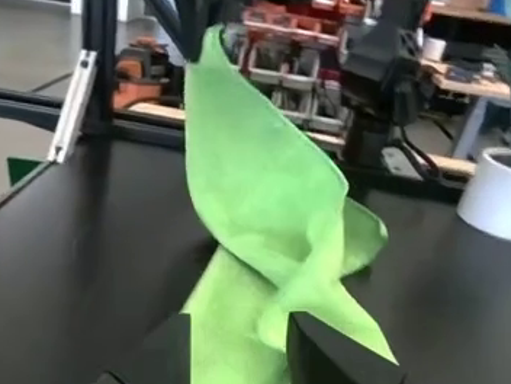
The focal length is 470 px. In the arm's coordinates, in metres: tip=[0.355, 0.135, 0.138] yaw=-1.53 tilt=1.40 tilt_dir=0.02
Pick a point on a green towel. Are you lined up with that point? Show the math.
Green towel: pixel (298, 236)
Going straight down, the gripper lands: below the picture
Error right in the picture: about 0.092 m
Error up in the picture: about 0.271 m
Picture right, in the arm's axes = (cos(yaw), sin(yaw)) = (cos(-1.53), sin(-1.53)) = (0.041, -0.999)
Picture up, in the arm's axes = (-sin(yaw), cos(yaw)) = (0.999, 0.041)
Move = error right * picture right + error up * picture up = 0.092 * (0.041, -0.999) + 0.271 * (0.999, 0.041) = (0.275, -0.081) m
New position = tip + move = (0.355, 0.135) + (0.275, -0.081) = (0.630, 0.054) m
Length of the move = sqrt(0.275^2 + (-0.081)^2) = 0.287 m
Lined up (within 0.02 m)? 0.287 >= 0.02, so no
